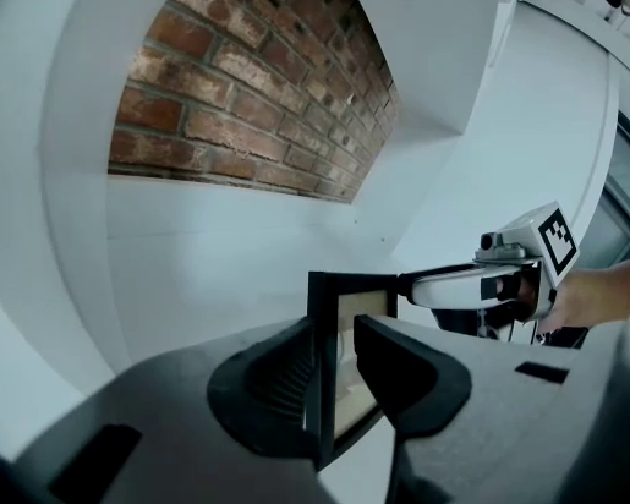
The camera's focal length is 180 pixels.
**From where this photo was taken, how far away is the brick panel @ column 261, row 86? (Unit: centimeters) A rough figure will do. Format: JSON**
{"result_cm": 26}

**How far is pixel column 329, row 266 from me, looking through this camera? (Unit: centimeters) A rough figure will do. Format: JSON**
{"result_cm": 41}

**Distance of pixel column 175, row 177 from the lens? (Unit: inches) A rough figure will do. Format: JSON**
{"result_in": 11}

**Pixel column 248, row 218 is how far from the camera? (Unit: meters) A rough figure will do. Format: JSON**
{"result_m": 0.36}

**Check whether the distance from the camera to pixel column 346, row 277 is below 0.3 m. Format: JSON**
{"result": true}

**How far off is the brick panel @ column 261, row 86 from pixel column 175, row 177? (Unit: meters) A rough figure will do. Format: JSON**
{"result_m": 0.23}

